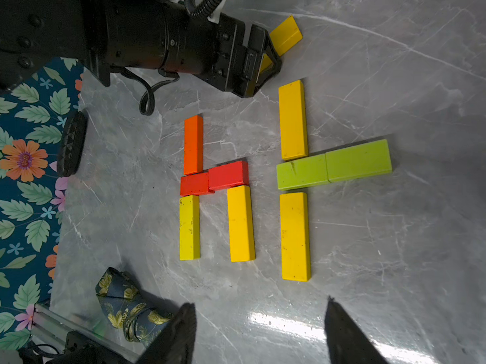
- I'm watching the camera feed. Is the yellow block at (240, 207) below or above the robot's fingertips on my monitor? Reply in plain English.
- The yellow block at (240, 207) appears above the robot's fingertips in the picture.
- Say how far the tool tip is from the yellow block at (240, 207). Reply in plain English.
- The yellow block at (240, 207) is located 7.9 inches from the end effector's fingertips.
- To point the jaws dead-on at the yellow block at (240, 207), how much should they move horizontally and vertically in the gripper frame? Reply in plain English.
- The in-plane displacement from the gripper axis to the yellow block at (240, 207) amounts to 0.7 inches to the left and 2.5 inches down.
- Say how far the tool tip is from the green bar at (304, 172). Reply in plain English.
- The green bar at (304, 172) is located 7.2 inches from the end effector's fingertips.
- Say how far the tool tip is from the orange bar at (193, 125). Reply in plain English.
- The orange bar at (193, 125) is located 12.5 inches from the end effector's fingertips.
